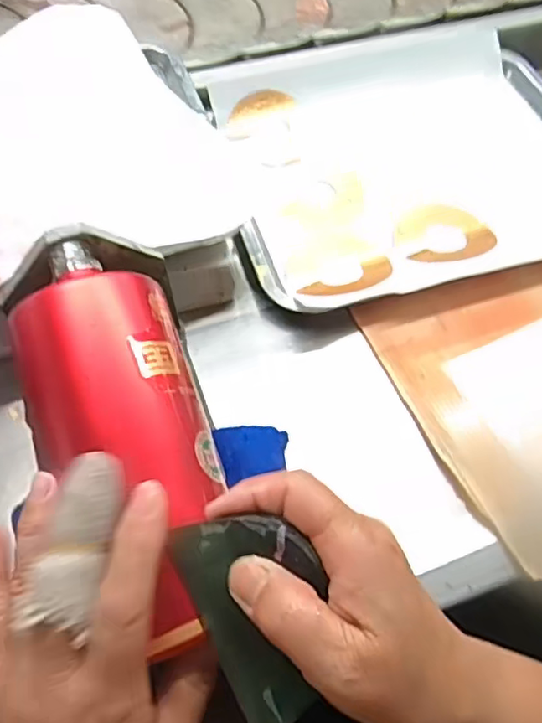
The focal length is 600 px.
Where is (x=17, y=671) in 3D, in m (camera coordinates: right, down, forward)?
(-0.097, 0.118, 0.242)

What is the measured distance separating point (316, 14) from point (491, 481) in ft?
1.687

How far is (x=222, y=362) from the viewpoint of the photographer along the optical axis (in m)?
0.451

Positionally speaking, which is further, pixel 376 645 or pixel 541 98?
pixel 541 98

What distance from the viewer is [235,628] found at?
0.826 feet

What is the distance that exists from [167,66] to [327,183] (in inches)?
6.95

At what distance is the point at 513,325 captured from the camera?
45.9 cm

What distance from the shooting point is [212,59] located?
1.931 ft

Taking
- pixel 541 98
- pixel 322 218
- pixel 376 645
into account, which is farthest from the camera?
pixel 541 98

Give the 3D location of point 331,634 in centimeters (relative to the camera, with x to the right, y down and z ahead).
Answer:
(2.2, 9.8, 22.3)

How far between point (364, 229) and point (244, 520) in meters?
0.323

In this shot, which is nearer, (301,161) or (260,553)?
(260,553)

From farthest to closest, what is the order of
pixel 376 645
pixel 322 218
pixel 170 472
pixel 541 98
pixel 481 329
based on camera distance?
pixel 541 98 → pixel 322 218 → pixel 481 329 → pixel 170 472 → pixel 376 645

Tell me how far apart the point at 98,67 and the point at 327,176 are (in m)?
0.226

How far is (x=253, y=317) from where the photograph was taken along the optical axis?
1.524ft

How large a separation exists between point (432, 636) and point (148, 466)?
14.4 cm

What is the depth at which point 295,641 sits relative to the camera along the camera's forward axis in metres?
0.224

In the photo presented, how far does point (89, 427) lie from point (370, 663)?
0.525ft

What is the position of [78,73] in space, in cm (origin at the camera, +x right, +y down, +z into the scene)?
(-17.0, -25.5, 52.0)

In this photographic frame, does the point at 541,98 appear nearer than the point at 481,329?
No

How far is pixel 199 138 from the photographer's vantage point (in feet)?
1.750

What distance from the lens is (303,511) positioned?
24.3 cm

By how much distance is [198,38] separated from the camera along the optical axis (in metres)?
0.600
